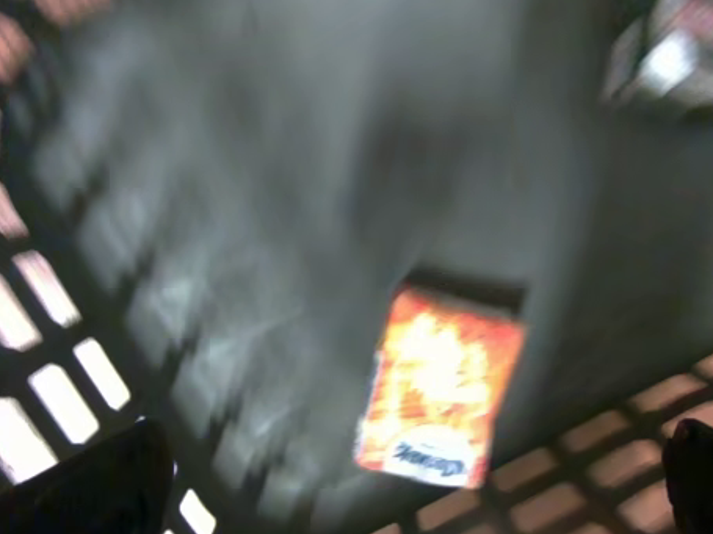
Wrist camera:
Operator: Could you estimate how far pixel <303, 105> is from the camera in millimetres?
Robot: 214 millimetres
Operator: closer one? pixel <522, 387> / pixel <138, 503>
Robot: pixel <138, 503>
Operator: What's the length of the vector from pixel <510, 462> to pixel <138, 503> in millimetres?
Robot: 181 millimetres
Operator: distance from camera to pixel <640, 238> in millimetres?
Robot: 226 millimetres
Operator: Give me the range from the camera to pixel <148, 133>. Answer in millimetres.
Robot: 212 millimetres
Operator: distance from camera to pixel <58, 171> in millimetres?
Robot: 212 millimetres
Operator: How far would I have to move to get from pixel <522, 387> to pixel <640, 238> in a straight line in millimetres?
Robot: 90 millimetres
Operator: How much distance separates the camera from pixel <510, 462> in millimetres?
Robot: 227 millimetres
